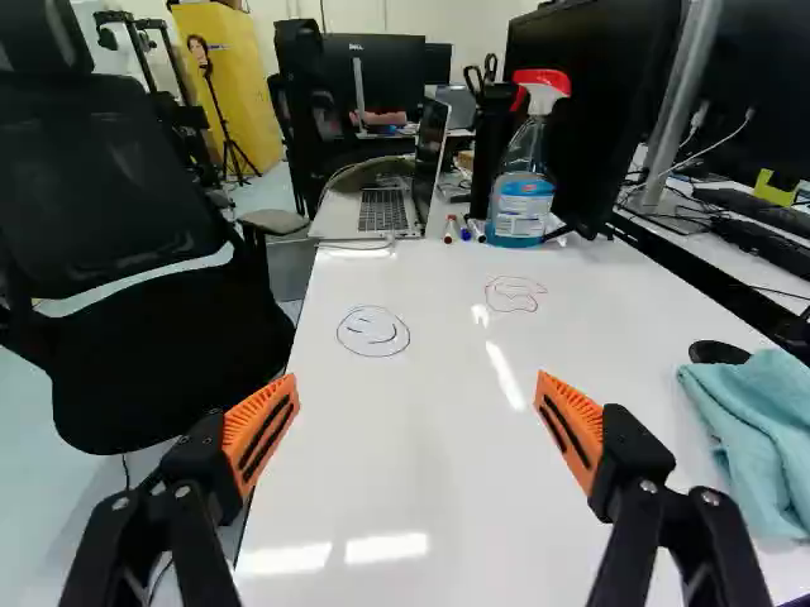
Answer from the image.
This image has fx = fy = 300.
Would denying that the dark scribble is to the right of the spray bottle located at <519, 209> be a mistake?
no
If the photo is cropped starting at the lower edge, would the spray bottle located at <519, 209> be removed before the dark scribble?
no
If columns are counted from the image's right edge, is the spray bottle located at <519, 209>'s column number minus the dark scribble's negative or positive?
negative
